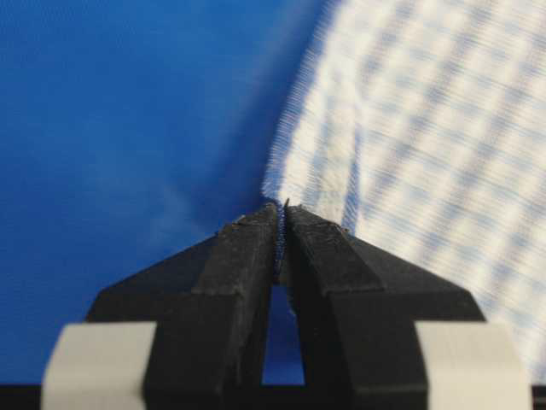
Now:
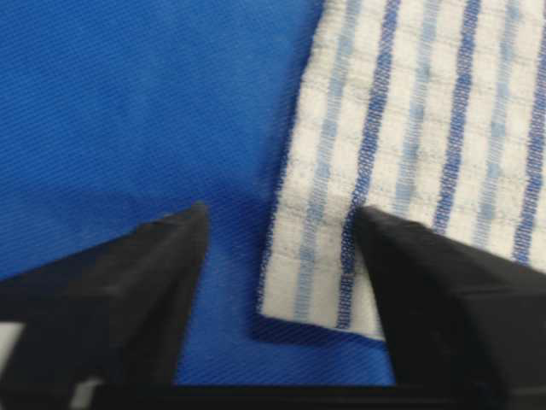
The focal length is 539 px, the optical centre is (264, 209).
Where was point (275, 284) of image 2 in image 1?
out of view
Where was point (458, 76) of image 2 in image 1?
out of view
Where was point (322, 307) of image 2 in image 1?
out of view
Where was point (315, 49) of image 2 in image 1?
out of view
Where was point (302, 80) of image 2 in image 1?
out of view
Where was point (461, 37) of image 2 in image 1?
out of view
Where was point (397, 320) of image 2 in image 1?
on the gripper
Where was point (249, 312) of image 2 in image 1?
out of view
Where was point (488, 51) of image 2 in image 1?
out of view
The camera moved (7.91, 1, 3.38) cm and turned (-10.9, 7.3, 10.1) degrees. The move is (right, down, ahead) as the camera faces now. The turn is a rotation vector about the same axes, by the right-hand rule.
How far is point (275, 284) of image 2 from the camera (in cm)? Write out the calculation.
Match in image 1: out of view, so can't triangulate
Estimated depth ~ 15.7 cm
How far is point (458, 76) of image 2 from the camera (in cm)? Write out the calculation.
Match in image 1: out of view, so can't triangulate
Estimated depth ~ 17.0 cm
